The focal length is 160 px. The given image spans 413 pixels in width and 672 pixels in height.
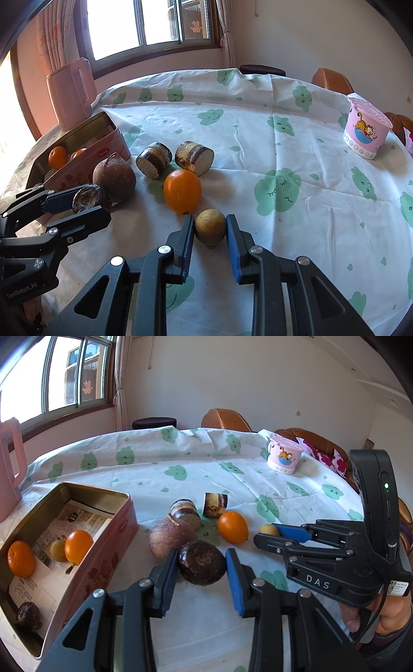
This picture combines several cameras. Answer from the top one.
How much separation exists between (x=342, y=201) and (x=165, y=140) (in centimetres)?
25.6

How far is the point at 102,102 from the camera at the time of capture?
1.283 ft

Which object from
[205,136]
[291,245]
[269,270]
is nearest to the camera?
[269,270]

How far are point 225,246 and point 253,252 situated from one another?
49mm

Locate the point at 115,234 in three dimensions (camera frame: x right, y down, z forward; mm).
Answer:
(-91, 55, 129)

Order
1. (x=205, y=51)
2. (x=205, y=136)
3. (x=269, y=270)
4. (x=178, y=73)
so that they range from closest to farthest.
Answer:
(x=269, y=270) < (x=205, y=136) < (x=178, y=73) < (x=205, y=51)

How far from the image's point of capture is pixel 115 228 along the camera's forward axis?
5.25 inches

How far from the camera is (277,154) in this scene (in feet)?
0.612

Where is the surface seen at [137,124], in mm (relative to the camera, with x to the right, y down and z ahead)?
(-137, -104, 273)

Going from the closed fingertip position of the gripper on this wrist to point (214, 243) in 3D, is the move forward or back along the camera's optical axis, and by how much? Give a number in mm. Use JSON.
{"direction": "back", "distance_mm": 21}

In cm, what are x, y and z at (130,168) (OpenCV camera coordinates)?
(-7.8, -0.9, 14.5)

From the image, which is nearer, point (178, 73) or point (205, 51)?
point (178, 73)

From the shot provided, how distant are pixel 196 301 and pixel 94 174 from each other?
146 millimetres

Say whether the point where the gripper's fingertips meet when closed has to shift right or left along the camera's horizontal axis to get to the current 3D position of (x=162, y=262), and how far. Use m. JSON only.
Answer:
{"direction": "left", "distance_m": 0.024}

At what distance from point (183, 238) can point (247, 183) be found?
0.310 feet

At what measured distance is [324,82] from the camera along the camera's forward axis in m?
0.778

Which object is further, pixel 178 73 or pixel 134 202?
pixel 178 73

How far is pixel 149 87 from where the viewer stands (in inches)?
13.62

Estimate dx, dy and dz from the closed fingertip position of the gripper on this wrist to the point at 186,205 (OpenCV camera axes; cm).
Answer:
(-1.9, -1.3, 0.2)

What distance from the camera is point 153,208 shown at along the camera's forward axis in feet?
0.489

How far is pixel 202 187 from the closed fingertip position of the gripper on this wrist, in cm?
4.3

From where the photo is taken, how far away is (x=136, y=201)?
155mm

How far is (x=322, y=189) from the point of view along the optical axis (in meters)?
0.148

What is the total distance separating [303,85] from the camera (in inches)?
10.28

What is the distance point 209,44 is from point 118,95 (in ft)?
6.288

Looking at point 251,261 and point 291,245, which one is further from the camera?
point 291,245

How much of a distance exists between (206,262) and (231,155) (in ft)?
0.406
